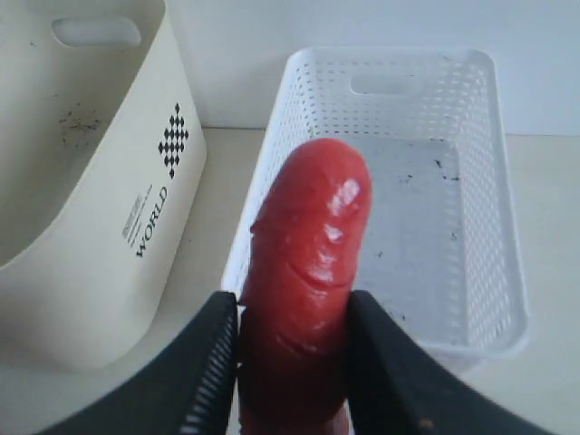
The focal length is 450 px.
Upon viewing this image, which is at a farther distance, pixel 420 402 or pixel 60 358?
pixel 60 358

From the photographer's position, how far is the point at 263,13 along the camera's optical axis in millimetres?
331

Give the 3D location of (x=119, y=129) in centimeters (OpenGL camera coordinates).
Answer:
(-9.3, 3.9, -24.7)

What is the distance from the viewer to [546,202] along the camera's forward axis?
0.346m

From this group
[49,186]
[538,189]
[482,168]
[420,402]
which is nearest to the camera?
[420,402]

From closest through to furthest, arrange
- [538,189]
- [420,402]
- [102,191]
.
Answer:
[420,402], [102,191], [538,189]

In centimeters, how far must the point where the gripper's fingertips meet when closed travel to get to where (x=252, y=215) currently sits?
15.9

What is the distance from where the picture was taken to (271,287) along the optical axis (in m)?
0.096

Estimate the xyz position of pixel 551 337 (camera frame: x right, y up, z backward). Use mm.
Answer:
(167, -87, -287)

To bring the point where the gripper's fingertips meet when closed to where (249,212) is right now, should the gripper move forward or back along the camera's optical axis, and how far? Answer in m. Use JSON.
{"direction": "forward", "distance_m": 0.150}

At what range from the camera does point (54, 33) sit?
37.4 cm

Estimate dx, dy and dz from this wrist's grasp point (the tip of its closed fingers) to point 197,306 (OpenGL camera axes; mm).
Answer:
(-69, -46, -212)

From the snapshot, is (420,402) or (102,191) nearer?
(420,402)

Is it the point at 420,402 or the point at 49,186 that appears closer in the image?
the point at 420,402

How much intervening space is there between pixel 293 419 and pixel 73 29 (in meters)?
0.377

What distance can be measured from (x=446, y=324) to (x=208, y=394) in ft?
0.818

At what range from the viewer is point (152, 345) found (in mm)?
317

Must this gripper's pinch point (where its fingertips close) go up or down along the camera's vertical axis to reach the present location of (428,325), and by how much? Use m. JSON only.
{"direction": "down", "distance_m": 0.048}

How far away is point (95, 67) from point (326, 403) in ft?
1.318

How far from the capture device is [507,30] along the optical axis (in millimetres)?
310

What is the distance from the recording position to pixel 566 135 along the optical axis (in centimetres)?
37.8

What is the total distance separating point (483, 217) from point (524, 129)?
0.149m

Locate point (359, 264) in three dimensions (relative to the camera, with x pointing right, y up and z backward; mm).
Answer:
(51, -46, -322)

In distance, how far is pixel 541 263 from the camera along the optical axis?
318mm

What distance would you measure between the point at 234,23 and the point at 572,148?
0.957ft

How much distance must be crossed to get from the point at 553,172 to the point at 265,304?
34.5cm

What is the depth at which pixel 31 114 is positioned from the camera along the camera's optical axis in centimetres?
39.6
